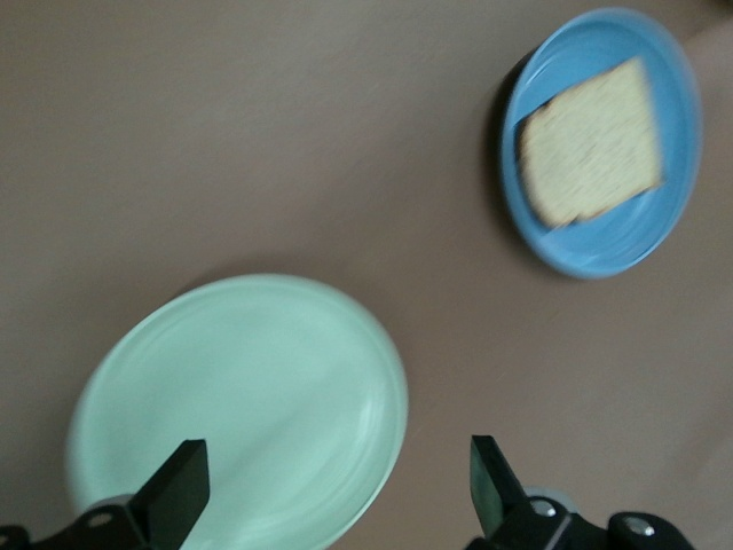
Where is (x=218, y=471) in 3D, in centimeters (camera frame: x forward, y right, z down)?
(29.3, -10.1, 12.7)

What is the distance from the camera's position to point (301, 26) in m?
0.283

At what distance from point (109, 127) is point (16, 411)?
173 mm

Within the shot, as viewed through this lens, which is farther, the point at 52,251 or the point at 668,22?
the point at 668,22

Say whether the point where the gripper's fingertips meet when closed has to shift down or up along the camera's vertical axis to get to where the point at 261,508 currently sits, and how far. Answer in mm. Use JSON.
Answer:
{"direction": "down", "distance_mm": 96}

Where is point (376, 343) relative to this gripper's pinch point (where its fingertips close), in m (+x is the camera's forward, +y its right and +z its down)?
(0.150, 0.015, -0.018)

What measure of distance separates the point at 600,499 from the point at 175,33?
0.534 metres

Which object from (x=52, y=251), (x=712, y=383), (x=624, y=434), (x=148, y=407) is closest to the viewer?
(x=52, y=251)

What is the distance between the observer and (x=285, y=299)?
0.948 feet

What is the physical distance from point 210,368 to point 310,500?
123 mm

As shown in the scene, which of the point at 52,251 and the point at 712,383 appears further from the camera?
the point at 712,383

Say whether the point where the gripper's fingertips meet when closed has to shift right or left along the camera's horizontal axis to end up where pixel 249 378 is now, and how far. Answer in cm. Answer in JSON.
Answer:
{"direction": "left", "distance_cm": 7.0}

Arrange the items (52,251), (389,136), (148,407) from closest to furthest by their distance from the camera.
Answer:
(52,251) → (148,407) → (389,136)

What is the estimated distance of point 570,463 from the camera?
0.419 m

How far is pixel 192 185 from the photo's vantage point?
27.2cm

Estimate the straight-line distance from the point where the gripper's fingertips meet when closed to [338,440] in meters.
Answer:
0.167

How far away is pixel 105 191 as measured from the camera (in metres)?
0.256

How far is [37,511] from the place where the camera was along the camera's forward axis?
26.6 centimetres

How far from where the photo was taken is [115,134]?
254mm

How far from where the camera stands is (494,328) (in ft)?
1.204

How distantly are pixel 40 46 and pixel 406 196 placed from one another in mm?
230

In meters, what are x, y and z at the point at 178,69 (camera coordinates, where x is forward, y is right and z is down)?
(0.261, -0.114, -0.125)

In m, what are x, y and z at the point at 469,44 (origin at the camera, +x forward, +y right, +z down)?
(0.324, 0.073, -0.174)

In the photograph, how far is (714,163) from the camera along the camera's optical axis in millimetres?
431

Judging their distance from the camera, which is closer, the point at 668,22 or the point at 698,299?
the point at 668,22

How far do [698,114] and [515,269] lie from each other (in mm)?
243

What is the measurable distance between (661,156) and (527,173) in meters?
0.157
